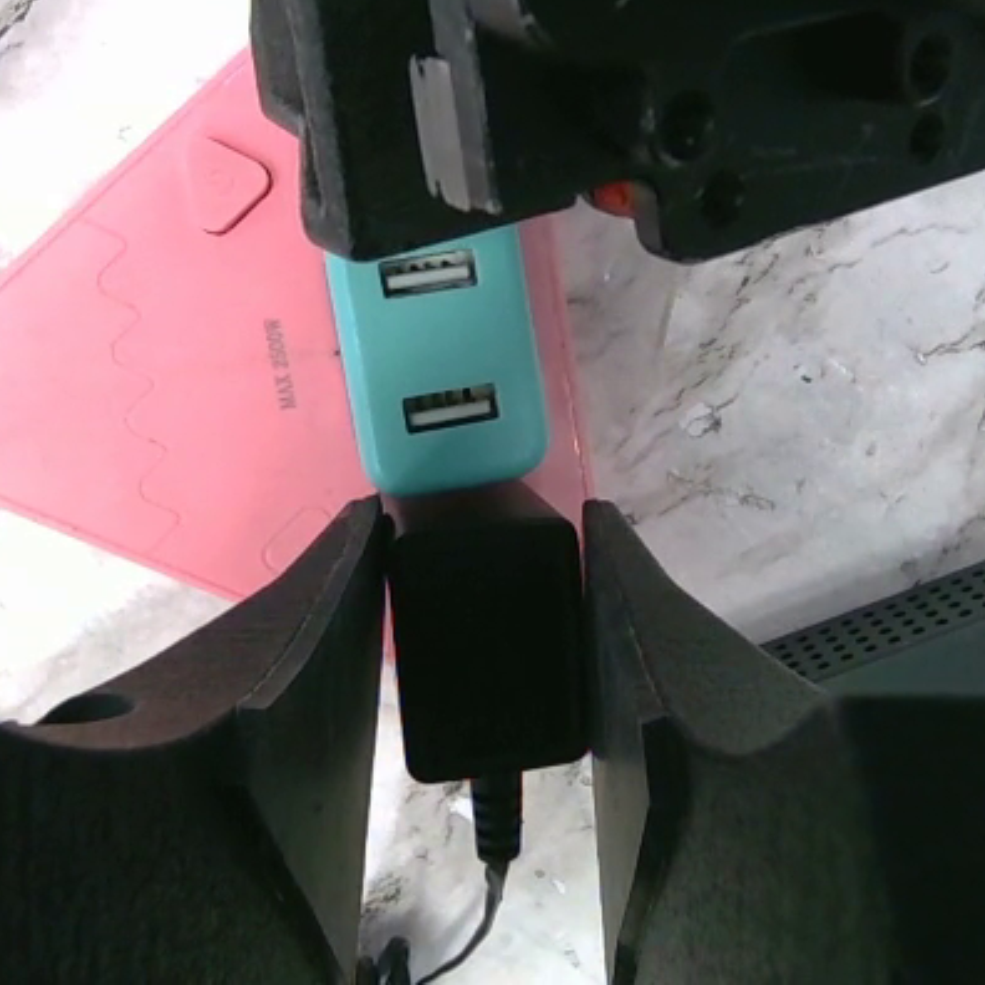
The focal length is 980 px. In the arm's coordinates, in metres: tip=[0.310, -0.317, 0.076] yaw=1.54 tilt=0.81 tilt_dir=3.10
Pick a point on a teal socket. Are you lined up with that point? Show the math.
Teal socket: pixel (451, 376)
Spot straight below the gripper: (488, 523)
Gap right in the picture ≈ -0.004 m
Gap up in the picture ≈ 0.023 m
Picture right, in the arm's axes = (cos(yaw), sin(yaw)) = (cos(1.54), sin(1.54)) = (0.031, 1.000)
Picture up, in the arm's axes = (-sin(yaw), cos(yaw)) = (-1.000, 0.031)
Move = gap right * picture right + gap up * picture up = -0.004 * (0.031, 1.000) + 0.023 * (-1.000, 0.031) = (-0.023, -0.003) m
Goal = tip + move = (0.310, -0.317) + (-0.023, -0.003) = (0.287, -0.320) m
Distance to move = sqrt((-0.023)^2 + (-0.003)^2) = 0.023 m
Lined up (within 0.02 m)? 0.023 >= 0.02, so no
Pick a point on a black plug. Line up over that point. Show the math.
Black plug: pixel (488, 650)
Spot straight below the gripper: (488, 523)
Gap right in the picture ≈ 0.001 m
Gap up in the picture ≈ -0.013 m
Picture right, in the arm's axes = (cos(yaw), sin(yaw)) = (cos(1.54), sin(1.54)) = (0.031, 1.000)
Picture up, in the arm's axes = (-sin(yaw), cos(yaw)) = (-1.000, 0.031)
Move = gap right * picture right + gap up * picture up = 0.001 * (0.031, 1.000) + (-0.013) * (-1.000, 0.031) = (0.013, 0.001) m
Goal = tip + move = (0.310, -0.317) + (0.013, 0.001) = (0.323, -0.316) m
Distance to move = sqrt(0.013^2 + 0.001^2) = 0.013 m
Lined up already (within 0.02 m)? 0.013 < 0.02, so yes
